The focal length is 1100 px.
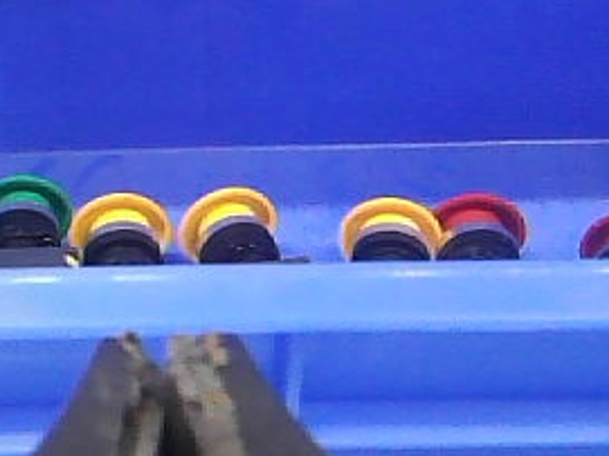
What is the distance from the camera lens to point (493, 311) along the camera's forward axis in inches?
6.71

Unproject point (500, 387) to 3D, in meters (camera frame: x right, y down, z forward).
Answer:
(0.031, 0.026, 0.188)

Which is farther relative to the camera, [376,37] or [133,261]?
[376,37]

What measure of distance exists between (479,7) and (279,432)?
0.41 metres

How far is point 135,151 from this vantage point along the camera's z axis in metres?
0.50

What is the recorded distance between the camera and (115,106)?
1.587ft

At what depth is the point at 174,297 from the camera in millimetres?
167

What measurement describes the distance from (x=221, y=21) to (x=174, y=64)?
0.093 feet

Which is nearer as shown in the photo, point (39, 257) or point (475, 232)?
point (39, 257)

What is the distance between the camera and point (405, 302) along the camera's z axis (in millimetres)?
170

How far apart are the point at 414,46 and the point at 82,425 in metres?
0.41

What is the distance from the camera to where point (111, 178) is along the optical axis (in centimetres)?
47.9

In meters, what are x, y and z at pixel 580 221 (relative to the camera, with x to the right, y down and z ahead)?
(0.112, -0.003, 0.476)

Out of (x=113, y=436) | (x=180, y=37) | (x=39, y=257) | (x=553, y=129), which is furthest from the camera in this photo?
(x=553, y=129)

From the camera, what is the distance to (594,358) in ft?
0.60

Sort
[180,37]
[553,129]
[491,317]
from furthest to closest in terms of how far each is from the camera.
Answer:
[553,129], [180,37], [491,317]

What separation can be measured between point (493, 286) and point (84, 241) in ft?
0.84

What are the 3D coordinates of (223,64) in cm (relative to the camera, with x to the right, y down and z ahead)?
(-3.5, -7.1, 47.8)

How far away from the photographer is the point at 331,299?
0.17m

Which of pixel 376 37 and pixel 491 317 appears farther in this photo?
pixel 376 37

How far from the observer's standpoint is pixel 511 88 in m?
0.51

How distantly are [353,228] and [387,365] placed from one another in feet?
0.79

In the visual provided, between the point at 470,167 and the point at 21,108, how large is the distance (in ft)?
0.66
